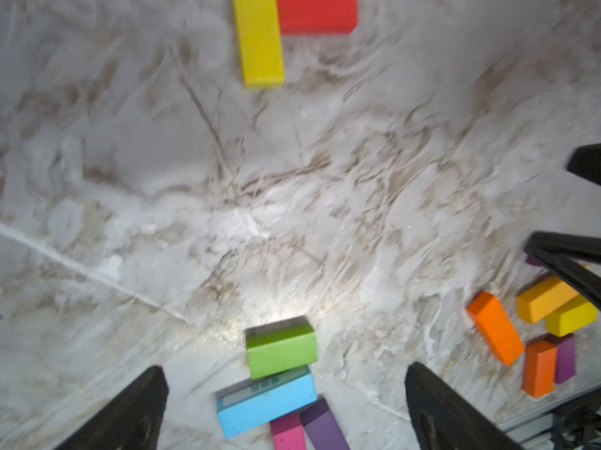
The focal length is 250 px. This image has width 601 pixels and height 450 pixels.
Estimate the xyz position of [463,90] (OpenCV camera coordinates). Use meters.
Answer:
(0.148, -0.115, 0.245)

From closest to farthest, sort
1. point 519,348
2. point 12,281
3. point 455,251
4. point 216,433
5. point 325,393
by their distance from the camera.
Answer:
point 12,281 < point 216,433 < point 325,393 < point 455,251 < point 519,348

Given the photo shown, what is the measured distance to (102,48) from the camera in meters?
0.160

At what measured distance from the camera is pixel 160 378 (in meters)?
0.087

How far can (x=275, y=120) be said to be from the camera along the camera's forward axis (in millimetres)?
199

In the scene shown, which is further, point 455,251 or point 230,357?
point 455,251

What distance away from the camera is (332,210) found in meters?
0.223

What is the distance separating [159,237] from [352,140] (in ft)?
0.567

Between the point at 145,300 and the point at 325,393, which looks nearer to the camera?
the point at 145,300

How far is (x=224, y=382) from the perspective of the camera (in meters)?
0.216

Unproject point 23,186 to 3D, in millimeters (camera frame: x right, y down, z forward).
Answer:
(-182, -24, 156)

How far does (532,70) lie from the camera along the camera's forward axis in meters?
0.265

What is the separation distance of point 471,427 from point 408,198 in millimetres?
202

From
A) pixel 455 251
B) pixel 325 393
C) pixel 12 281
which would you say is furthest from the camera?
pixel 455 251

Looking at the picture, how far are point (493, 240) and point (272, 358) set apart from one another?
0.843 ft

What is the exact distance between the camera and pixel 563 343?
32.2 cm

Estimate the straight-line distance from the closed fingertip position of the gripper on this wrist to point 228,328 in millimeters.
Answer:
133

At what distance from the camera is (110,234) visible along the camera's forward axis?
6.89 inches

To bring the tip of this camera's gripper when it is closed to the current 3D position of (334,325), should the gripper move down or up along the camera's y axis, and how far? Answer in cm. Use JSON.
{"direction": "down", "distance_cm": 3.7}

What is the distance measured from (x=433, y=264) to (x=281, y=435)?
21.1 centimetres

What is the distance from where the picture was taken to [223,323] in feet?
0.684

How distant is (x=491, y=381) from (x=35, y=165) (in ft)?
1.596

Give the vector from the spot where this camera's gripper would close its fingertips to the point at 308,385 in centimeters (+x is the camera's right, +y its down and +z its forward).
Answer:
(1.2, 8.3, 13.1)

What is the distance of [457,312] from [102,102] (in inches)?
14.38

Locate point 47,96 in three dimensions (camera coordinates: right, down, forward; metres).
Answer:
(-0.162, -0.077, 0.155)

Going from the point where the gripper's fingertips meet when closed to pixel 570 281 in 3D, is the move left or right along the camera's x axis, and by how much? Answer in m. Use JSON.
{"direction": "right", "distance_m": 0.150}
